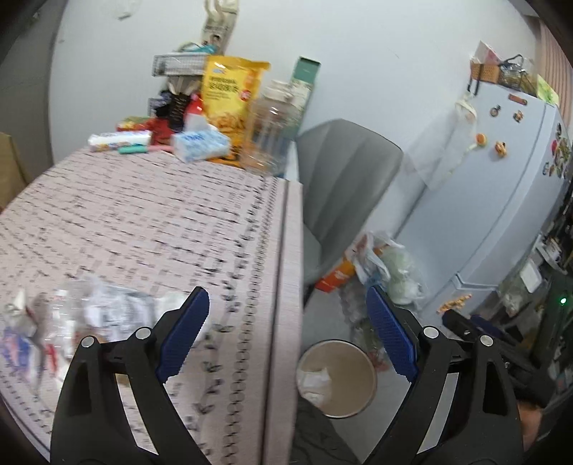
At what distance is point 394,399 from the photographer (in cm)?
76.3

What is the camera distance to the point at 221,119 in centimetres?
59.7

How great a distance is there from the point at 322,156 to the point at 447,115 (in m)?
0.694

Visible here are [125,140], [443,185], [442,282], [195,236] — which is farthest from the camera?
[443,185]

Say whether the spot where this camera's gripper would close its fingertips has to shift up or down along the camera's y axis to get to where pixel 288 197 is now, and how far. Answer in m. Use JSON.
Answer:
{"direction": "up", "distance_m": 0.102}

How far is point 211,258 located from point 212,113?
1.670 feet

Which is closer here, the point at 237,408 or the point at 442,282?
the point at 237,408

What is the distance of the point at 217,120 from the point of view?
59.6 centimetres

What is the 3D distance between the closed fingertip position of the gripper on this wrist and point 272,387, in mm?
134

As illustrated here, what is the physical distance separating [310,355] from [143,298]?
21.10 inches

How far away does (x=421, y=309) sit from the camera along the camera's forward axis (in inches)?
33.60

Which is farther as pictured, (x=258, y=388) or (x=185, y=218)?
(x=185, y=218)

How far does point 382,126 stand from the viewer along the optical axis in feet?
2.799

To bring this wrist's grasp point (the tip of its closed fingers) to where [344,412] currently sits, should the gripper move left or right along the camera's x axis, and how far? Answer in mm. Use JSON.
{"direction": "right", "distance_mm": 168}

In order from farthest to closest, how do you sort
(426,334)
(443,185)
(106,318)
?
(443,185) > (106,318) > (426,334)

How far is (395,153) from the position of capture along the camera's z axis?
2.024 ft

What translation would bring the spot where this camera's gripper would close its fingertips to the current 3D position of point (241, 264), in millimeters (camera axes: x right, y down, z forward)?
(-62, 14, 166)

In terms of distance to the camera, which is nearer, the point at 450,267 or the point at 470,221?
the point at 470,221

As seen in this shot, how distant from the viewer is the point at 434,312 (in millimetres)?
784

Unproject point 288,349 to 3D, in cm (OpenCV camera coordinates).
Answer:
(0.3, 13.4, 21.8)

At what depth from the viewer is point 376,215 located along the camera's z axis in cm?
115.1

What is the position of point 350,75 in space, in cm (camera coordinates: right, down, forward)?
(26.8, -64.6, 73.1)

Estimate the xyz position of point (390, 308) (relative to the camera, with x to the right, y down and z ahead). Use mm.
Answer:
(46, 35, 86)

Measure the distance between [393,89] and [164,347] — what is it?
1074 millimetres

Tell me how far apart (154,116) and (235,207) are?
28.40 inches

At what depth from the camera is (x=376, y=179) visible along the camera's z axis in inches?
24.15

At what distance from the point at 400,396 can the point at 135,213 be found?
1323mm
